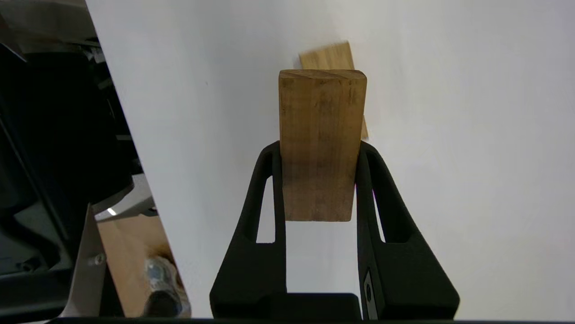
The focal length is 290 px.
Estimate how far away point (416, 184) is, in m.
0.25
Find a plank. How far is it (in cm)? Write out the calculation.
Position in the image: (322, 95)
Edges: (280, 145), (359, 145)
Span in pixels = 359 - 280 = 79 px
Actual span ~ 3.2 cm
Distance from the camera = focal length * actual span / span in pixels = 290 * 3.2 / 79 = 11.7 cm
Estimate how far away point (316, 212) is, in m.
0.14
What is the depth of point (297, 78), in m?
0.11
